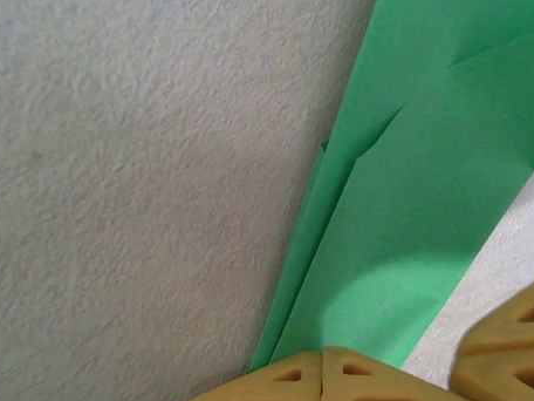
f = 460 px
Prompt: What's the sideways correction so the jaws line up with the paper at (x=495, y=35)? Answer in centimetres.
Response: 3.7 to the right

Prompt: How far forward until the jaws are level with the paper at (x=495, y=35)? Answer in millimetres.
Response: 33

